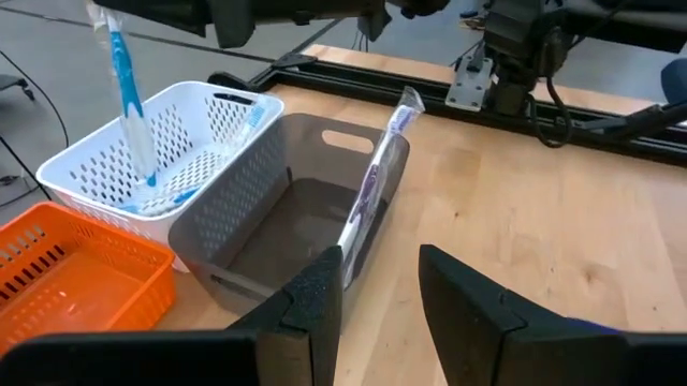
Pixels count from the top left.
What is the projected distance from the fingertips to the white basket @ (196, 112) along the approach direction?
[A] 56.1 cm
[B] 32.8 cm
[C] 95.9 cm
[B]
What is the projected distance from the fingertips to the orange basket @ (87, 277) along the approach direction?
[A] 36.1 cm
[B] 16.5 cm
[B]
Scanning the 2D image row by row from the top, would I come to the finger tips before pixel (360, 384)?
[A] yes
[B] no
[A]
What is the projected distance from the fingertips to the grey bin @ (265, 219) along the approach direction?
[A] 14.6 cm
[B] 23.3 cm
[B]
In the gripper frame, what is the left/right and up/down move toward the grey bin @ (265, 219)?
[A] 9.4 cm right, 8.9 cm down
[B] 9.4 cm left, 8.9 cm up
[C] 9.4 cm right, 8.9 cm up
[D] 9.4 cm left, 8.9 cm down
[D]
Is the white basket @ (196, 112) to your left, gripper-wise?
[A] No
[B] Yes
[B]
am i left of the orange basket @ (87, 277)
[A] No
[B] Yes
[A]
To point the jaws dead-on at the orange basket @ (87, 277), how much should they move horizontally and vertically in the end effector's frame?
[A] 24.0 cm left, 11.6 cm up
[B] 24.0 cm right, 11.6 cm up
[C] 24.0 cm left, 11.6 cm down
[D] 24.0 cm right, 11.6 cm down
[C]
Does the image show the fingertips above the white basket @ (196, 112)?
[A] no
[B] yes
[A]
